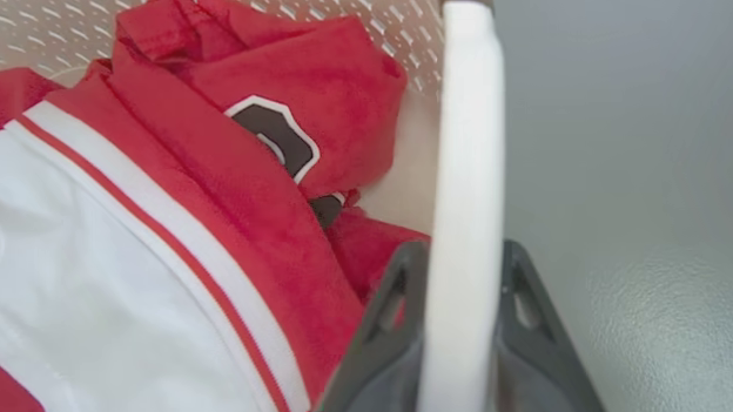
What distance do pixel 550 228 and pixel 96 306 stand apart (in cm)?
17.0

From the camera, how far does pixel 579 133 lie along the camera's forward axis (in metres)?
0.237

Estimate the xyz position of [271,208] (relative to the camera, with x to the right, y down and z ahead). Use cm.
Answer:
(-3.1, 0.1, 20.1)

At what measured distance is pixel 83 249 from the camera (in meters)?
0.205

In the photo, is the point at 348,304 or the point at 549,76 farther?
the point at 549,76

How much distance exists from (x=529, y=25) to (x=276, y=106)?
0.402 ft

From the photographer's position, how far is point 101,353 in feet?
0.679

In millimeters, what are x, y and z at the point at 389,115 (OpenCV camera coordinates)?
(9, -33, 213)

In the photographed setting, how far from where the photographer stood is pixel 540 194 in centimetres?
23.7

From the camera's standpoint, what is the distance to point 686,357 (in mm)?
207

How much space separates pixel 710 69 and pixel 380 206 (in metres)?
0.148

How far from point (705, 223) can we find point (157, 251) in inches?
7.93

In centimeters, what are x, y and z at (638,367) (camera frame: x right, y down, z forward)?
(10.6, 6.3, 21.2)

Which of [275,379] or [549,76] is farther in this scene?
[549,76]

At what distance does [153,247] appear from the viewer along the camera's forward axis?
7.70 inches

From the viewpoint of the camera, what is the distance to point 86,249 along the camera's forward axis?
204 millimetres

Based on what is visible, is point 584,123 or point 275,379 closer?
point 275,379

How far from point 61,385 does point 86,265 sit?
47 millimetres

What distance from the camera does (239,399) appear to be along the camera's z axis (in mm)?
191

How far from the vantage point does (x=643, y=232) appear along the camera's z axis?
8.68 inches

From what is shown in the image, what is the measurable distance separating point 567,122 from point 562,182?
0.087ft
